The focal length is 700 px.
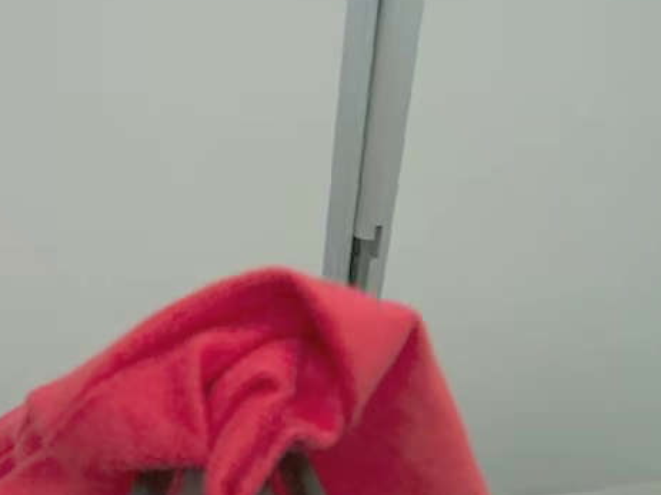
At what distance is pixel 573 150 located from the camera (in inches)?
31.44

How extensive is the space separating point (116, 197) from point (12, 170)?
0.311ft

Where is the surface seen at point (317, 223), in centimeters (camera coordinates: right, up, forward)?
(-1.4, 2.4, 72.9)

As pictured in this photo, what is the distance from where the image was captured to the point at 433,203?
767 mm

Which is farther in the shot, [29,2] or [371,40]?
[371,40]

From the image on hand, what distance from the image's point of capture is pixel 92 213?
0.65 m

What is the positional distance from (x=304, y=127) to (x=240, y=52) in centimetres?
9.2

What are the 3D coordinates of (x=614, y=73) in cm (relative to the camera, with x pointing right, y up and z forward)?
(28.6, 17.3, 78.5)

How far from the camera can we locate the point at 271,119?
0.68m

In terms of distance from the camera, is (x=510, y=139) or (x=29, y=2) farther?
(x=510, y=139)

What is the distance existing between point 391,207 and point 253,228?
14.8 cm

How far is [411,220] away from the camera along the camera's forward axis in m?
0.76

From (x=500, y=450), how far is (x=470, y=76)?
46.1cm

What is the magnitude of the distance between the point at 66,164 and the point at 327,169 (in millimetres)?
250

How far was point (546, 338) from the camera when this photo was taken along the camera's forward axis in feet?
2.84

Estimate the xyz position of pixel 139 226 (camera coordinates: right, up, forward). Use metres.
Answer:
(-0.182, 0.022, 0.666)

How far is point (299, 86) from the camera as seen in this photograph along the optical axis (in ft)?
2.24

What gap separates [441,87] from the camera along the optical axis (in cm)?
73.2

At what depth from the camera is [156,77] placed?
0.64 m

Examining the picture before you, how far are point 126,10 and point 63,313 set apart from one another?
11.06 inches
